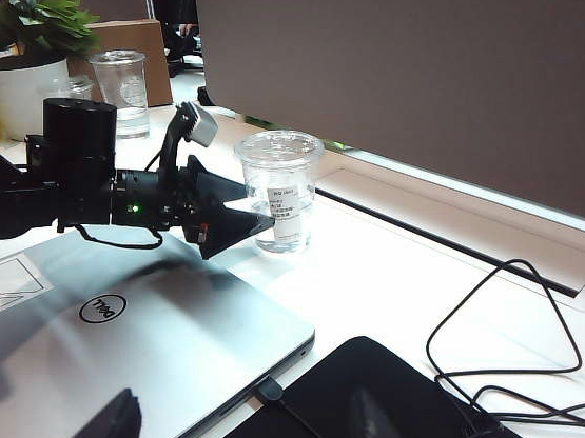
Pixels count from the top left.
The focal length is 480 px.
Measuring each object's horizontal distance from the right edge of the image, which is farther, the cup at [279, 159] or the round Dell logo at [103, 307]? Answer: The round Dell logo
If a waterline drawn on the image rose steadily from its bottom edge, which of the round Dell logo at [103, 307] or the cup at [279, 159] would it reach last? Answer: The cup
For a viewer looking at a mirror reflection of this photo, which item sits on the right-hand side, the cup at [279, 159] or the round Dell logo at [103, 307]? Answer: The round Dell logo
